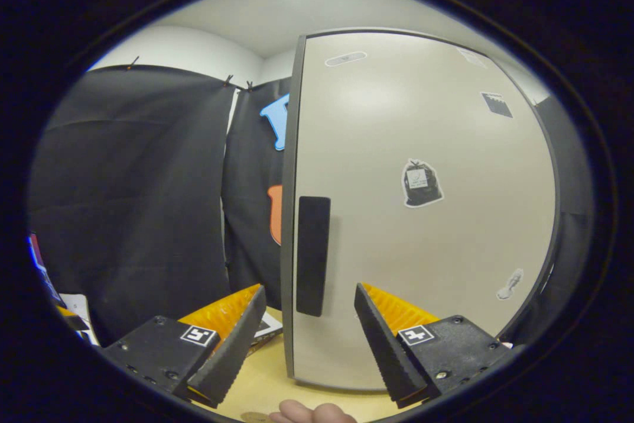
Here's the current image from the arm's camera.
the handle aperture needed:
2.7 cm.
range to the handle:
16.5 cm.
